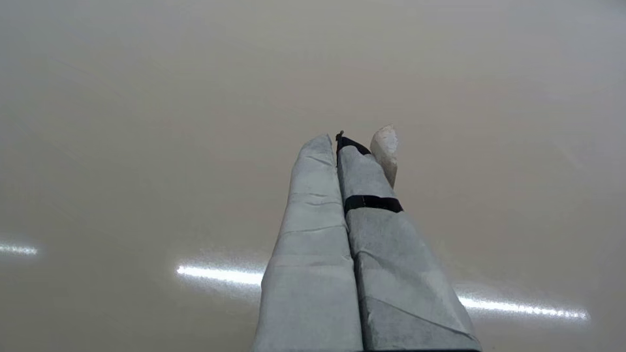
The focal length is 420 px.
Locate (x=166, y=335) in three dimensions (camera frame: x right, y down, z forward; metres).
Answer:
(-0.068, 0.074, 0.194)

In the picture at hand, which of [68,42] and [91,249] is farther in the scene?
[68,42]

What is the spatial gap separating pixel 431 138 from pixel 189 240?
146 millimetres

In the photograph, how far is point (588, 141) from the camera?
246 millimetres

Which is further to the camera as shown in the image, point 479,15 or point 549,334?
point 479,15

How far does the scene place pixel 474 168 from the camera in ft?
0.776

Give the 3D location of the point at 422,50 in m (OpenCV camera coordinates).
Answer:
(0.072, -0.082, 0.276)

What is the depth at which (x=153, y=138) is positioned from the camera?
9.52 inches

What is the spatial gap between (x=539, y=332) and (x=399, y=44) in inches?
7.32

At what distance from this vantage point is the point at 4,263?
0.682 ft

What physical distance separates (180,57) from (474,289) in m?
0.221

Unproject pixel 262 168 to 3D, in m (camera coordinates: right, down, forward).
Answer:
(-0.028, -0.004, 0.234)

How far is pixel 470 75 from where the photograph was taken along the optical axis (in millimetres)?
268

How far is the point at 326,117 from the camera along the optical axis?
0.820 ft

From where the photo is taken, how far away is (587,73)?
0.883ft

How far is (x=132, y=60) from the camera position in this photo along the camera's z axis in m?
0.269

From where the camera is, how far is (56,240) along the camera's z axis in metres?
0.214

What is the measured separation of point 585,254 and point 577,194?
3.4 cm

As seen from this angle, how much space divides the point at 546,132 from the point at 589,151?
0.025 metres

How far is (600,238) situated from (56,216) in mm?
284
